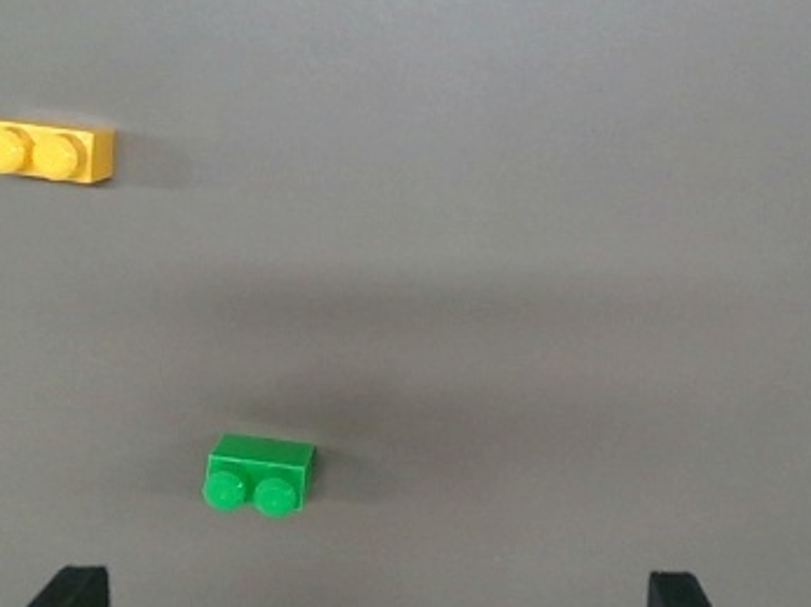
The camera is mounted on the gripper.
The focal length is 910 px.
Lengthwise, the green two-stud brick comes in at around 6.5 cm.
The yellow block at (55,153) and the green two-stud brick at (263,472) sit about 23.4 cm from each other.
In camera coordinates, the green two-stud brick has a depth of 57.9 cm.
